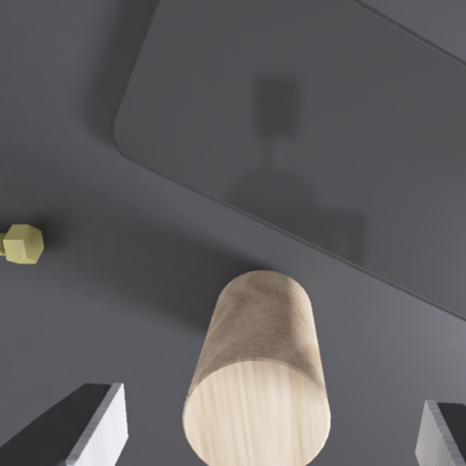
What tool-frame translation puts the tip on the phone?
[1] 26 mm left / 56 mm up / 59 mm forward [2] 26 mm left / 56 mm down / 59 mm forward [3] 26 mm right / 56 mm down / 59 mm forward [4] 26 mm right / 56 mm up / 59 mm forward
4

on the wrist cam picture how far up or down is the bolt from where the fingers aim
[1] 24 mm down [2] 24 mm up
2

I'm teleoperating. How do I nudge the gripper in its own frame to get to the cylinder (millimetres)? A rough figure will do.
4 mm left / 6 mm up / 6 mm forward

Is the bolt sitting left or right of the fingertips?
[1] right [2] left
2

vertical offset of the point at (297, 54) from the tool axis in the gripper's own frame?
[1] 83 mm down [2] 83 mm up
2

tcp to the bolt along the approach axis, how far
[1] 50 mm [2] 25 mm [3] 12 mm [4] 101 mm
1

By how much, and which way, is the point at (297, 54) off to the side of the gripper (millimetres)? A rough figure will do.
6 mm right

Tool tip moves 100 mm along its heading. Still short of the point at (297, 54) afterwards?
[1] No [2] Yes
1

